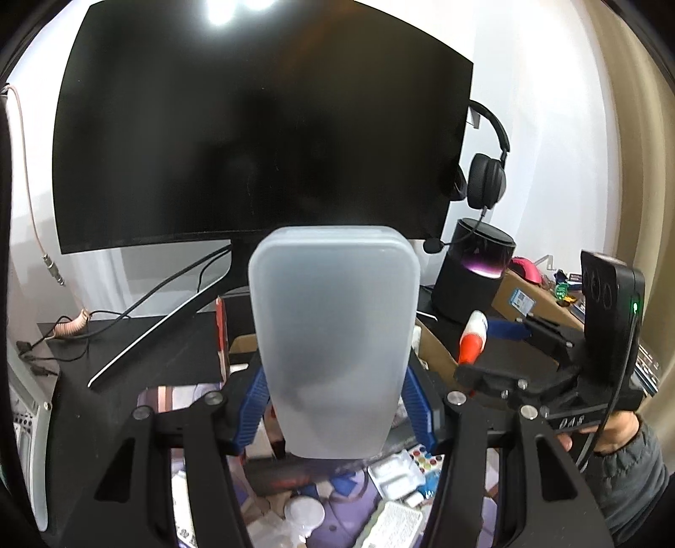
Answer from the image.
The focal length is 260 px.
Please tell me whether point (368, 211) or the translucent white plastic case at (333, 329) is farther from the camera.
Point (368, 211).
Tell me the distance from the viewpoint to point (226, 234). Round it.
12 inches.
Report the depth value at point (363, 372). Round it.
4 inches.
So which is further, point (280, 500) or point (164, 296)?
Point (164, 296).
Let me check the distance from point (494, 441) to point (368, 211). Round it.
13 inches.
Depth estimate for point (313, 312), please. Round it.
3 inches.
